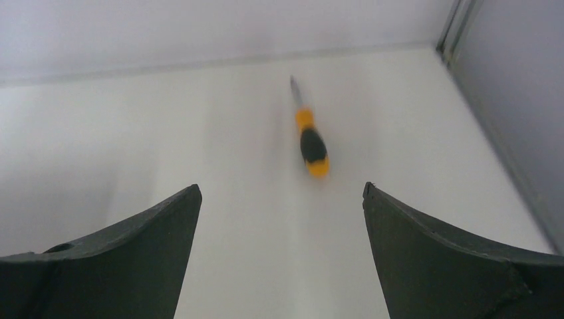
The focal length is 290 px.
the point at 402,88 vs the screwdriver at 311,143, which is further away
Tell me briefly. The farther one is the point at 402,88.
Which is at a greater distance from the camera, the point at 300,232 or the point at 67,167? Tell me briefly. Looks like the point at 67,167.
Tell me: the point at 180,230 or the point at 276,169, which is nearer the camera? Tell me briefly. The point at 180,230 is the nearer one.
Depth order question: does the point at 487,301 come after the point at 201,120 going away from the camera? nope
